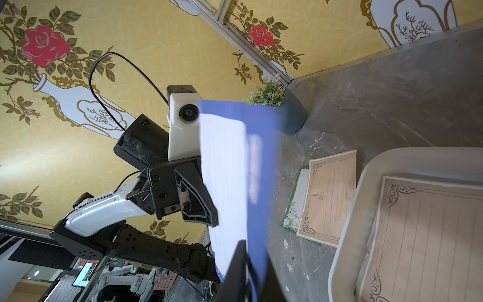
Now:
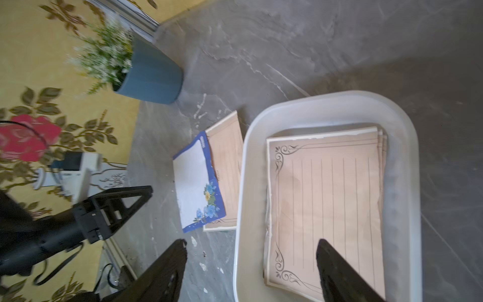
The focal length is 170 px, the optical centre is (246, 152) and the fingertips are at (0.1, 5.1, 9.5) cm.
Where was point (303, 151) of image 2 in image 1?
[423, 194]
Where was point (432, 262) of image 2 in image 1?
out of view
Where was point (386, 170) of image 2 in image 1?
out of view
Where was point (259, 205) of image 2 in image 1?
[364, 229]
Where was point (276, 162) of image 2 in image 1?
[390, 197]
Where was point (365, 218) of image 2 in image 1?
out of view
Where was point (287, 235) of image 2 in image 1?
[389, 264]
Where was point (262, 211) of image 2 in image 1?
[366, 235]
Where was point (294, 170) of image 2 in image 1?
[410, 208]
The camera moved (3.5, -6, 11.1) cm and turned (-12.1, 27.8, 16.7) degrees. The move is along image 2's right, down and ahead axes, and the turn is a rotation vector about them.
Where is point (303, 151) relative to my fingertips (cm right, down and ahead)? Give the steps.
In image 1: (423, 194)
Lens distortion: small, but non-square pixels can throw off triangulation
Estimated depth: about 22.3 cm
Right of the camera = (x - centre x) * depth / focal length = (303 - 246) * 22.3 / 170 = 7.5 cm
Down from the camera = (y - centre y) * depth / focal length = (151 - 152) * 22.3 / 170 = -0.1 cm
From the fingertips = (right, down, depth) - fingertips = (7.5, -0.1, 22.3) - (0.1, 5.1, 9.5) = (7.4, -5.2, 12.8) cm
Between the fingers? no
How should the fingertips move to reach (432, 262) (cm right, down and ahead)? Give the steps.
In image 1: out of view, so can't triangulate
Estimated depth: about 15.9 cm
Right of the camera: about 17.4 cm
Down from the camera: about 9.7 cm
From the fingertips = (right, down, depth) - fingertips = (17.4, 9.7, 15.9) - (0.1, 5.1, 9.5) = (17.3, 4.6, 6.4) cm
Between the fingers? no
